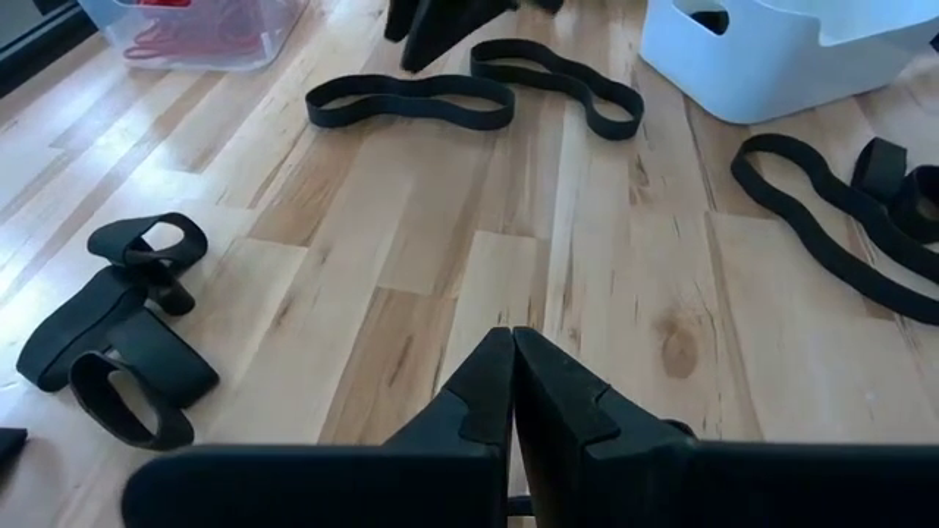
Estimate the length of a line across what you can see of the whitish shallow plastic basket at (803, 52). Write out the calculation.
Physical span ≈ 18.6 cm
Edge pixels: (649, 61), (908, 61)
Span in pixels = 908 - 649 = 259 px
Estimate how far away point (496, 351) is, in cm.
9.0
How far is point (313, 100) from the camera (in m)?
0.33
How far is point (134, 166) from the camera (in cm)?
30.1
